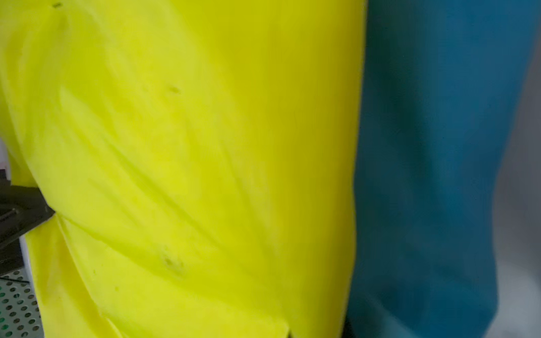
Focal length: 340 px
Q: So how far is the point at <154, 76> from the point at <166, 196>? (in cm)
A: 3.1
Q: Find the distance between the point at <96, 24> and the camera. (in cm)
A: 8.4
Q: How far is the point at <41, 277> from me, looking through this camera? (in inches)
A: 7.8
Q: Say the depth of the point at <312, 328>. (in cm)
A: 7.4
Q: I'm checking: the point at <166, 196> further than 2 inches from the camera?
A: Yes.
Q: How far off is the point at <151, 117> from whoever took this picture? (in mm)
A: 85
